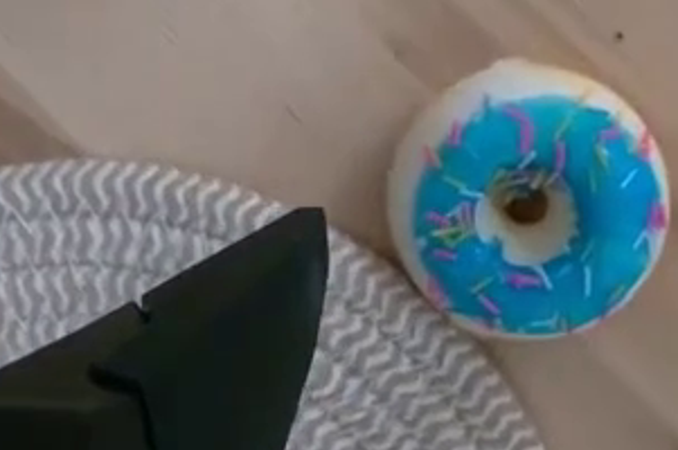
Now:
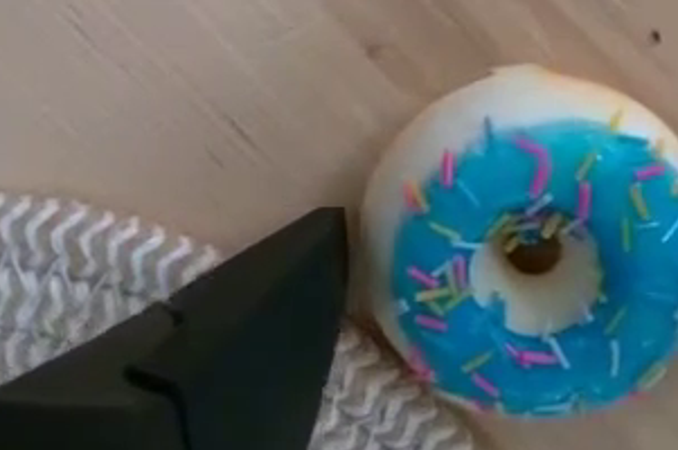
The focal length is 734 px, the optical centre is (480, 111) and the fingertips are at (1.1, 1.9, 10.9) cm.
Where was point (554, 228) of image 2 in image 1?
[539, 181]
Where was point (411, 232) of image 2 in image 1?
[428, 184]
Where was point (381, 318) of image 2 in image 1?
[405, 254]
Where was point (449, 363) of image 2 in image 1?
[459, 286]
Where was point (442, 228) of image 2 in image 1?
[453, 180]
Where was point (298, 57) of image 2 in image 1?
[340, 55]
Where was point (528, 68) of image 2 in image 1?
[518, 60]
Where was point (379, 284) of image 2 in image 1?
[403, 226]
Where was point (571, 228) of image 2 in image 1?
[552, 180]
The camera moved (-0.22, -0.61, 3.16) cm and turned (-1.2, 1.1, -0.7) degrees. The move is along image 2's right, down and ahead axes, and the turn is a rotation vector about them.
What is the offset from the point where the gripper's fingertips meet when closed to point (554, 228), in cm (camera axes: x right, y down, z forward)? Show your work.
In image 1: (539, 181)
Lens distortion: small
Without the rotation = (539, 181) rotated by (1.2, -1.1, 0.7) degrees = (524, 166)
Shift in y = 166 - 228 = -62 px
Pixels from centre = 166 - 111 = 55 px
Depth = (focal length * move down - pixels from centre * move ahead) / shift = (734 * (-0.61) - 55 * 3.16) / (-62) = (-447.74 - 173.8) / (-62) = -621.54 / (-62) = 10.0 cm
Right of the camera = (x - centre x) * depth / focal length = (554 - 480) * 10.0 / 734 = 1.0 cm
Down from the camera = (y - centre y) * depth / focal length = (228 - 111) * 10.0 / 734 = 1.6 cm
Offset = (right, down, depth) - fingertips = (1.0, 1.6, 10.0) - (1.1, 1.9, 10.9) = (-0.1, -0.3, -0.9) cm
Between the fingers? yes
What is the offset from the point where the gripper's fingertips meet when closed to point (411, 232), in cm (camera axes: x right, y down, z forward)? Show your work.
In image 1: (428, 184)
Lens distortion: small
Without the rotation = (428, 184) rotated by (1.2, -1.1, 0.7) degrees = (413, 168)
Shift in y = 168 - 232 = -64 px
Pixels from centre = 168 - 111 = 57 px
Depth = (focal length * move down - pixels from centre * move ahead) / shift = (734 * (-0.61) - 57 * 3.16) / (-64) = (-447.74 - 180.12) / (-64) = -627.86 / (-64) = 9.8 cm
Right of the camera = (x - centre x) * depth / focal length = (411 - 480) * 9.8 / 734 = -0.9 cm
Down from the camera = (y - centre y) * depth / focal length = (232 - 111) * 9.8 / 734 = 1.6 cm
Offset = (right, down, depth) - fingertips = (-0.9, 1.6, 9.8) - (1.1, 1.9, 10.9) = (-2.0, -0.3, -1.1) cm
Between the fingers? yes
